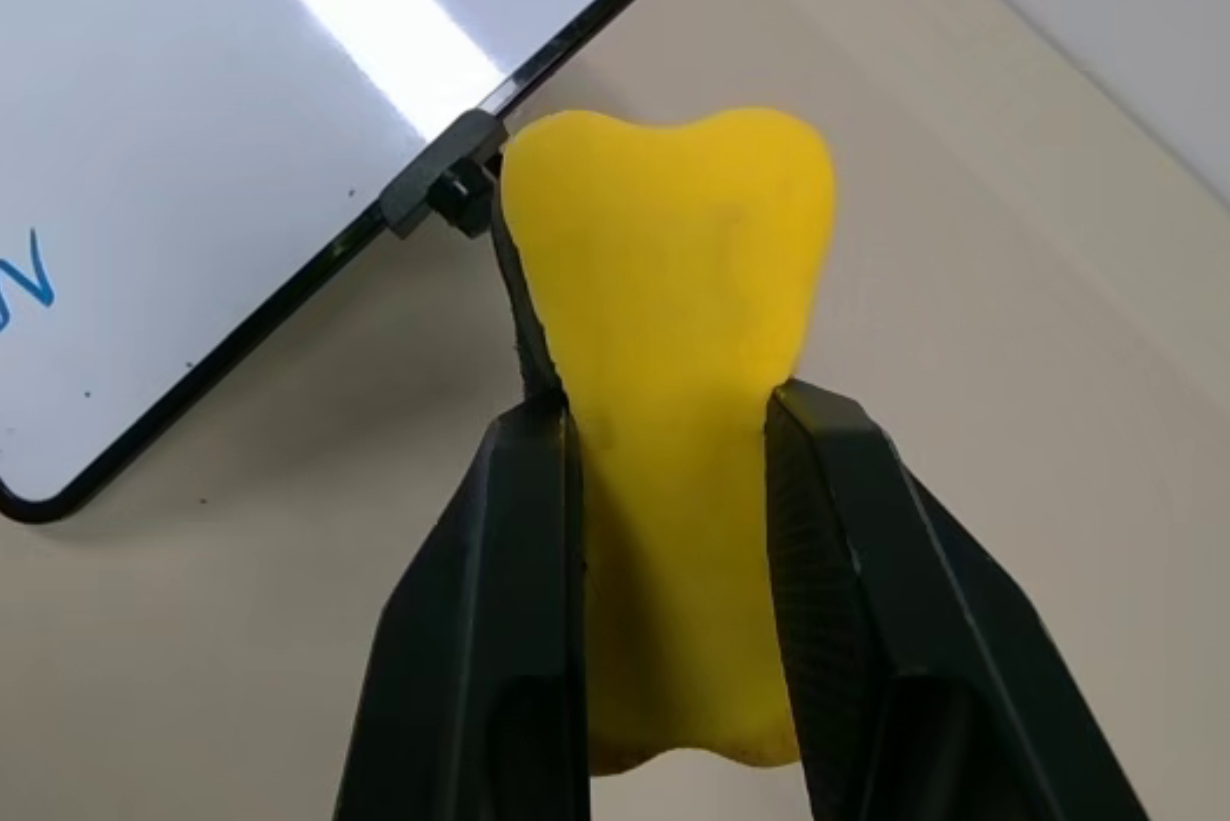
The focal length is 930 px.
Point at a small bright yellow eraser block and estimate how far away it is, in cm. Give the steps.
Position in the image: (673, 243)
Edge pixels: (668, 131), (676, 747)
Apparent size = sqrt((676 - 668)^2 + (747 - 131)^2) = 616 px
Physical size ≈ 6.3 cm
Depth = focal length * physical size / apparent size = 930 * 6.3 / 616 = 9.5 cm
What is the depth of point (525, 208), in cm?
9.8
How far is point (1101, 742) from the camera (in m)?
0.060
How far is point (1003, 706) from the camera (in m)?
0.060
